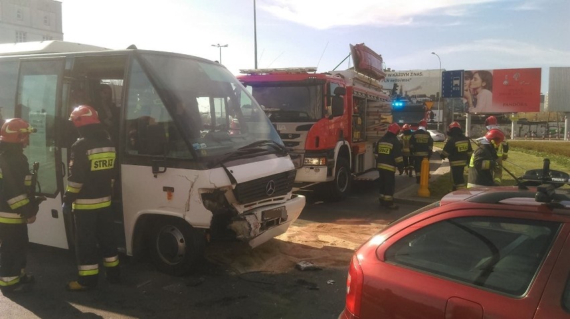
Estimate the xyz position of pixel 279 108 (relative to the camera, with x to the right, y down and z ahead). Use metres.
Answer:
(-0.12, -1.04, 9.17)

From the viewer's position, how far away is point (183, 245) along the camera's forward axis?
4.80 metres

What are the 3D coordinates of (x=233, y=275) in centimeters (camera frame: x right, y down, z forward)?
(-57, 129, 501)

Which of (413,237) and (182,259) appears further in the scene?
(182,259)

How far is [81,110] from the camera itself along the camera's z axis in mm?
4473

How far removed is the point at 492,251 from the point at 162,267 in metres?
3.61

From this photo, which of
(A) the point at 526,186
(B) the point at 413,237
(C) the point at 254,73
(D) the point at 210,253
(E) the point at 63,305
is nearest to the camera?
(B) the point at 413,237

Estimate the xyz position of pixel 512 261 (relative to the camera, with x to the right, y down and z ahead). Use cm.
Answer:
(115, 51, 227)

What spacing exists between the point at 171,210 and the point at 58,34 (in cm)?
7399

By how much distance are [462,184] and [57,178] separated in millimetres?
6980

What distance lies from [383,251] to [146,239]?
10.7 feet

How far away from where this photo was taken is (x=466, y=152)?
854 cm

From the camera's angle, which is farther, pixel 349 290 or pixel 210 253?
pixel 210 253

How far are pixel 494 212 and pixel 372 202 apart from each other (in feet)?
24.8

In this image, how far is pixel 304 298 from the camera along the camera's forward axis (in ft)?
14.5

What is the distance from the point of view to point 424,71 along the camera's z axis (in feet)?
193

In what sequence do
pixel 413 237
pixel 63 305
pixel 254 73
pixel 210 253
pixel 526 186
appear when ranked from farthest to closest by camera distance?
pixel 254 73, pixel 210 253, pixel 63 305, pixel 526 186, pixel 413 237

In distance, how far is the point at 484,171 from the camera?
618 cm

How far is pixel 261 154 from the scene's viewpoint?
520 centimetres

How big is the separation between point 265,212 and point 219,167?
2.62 ft

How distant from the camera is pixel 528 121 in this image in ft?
194

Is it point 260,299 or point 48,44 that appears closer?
point 260,299

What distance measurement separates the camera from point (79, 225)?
4496 millimetres
